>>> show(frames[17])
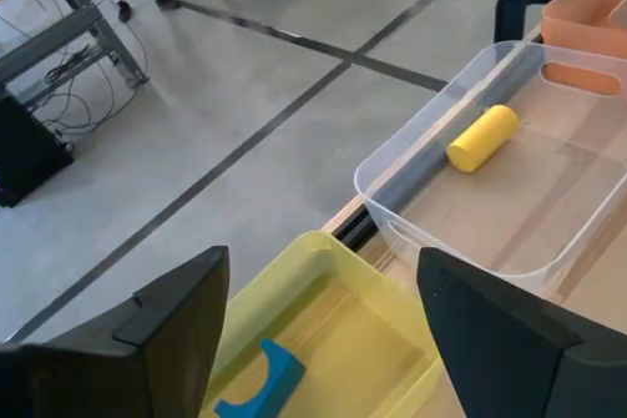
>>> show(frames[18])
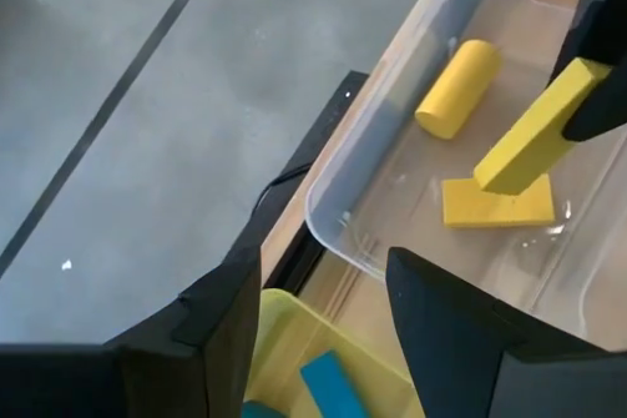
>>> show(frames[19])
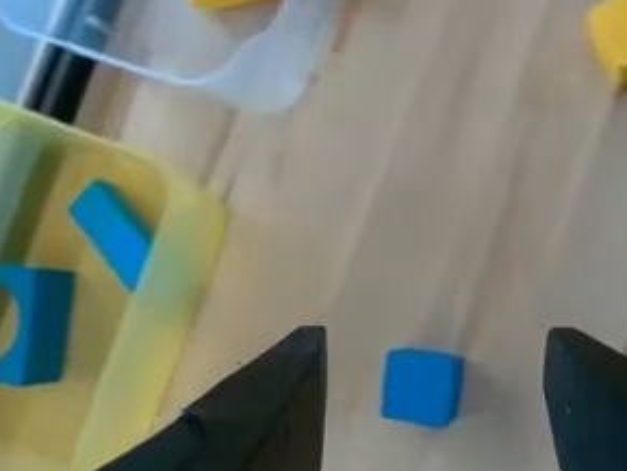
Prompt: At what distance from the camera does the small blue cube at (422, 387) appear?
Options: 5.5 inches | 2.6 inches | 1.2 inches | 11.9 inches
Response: 11.9 inches

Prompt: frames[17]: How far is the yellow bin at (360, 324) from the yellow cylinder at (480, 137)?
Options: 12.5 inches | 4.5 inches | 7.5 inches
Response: 7.5 inches

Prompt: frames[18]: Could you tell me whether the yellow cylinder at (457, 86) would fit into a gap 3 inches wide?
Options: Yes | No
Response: Yes

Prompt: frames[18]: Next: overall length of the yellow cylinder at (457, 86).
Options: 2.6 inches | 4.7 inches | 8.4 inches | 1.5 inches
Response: 2.6 inches

